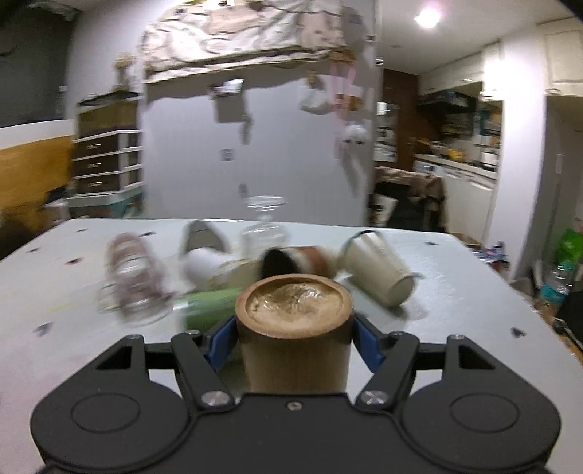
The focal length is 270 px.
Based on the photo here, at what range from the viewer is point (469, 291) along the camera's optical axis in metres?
0.39

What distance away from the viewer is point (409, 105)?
2.77 metres

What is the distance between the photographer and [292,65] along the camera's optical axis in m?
0.97

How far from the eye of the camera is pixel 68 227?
1.922ft

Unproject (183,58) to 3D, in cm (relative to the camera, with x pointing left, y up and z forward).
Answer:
(52.2, 88.5, 91.6)

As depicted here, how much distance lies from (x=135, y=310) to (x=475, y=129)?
311.1 cm

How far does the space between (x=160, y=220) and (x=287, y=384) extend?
26.32 inches

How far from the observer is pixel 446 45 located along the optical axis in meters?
1.49

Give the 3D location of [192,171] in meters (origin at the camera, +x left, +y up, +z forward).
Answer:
(0.508, 0.393, 1.188)

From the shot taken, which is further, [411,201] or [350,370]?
[411,201]

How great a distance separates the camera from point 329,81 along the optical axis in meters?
1.00

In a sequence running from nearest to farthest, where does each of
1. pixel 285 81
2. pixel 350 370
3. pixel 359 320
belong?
pixel 359 320
pixel 350 370
pixel 285 81

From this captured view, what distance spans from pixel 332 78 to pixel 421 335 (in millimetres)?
1102

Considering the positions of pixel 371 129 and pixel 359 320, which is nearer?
pixel 359 320

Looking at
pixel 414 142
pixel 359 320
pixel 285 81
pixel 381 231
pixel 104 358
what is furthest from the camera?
pixel 414 142

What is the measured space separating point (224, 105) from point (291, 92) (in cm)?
30.8

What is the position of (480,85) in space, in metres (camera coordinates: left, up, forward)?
(-1.559, 1.438, 1.582)

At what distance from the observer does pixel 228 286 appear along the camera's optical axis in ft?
1.02

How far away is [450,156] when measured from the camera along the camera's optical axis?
229.6cm

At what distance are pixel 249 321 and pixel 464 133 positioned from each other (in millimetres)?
3249

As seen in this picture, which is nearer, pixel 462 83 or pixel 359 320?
pixel 359 320

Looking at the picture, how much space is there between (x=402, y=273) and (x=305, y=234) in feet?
0.96

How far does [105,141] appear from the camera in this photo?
2.974 ft
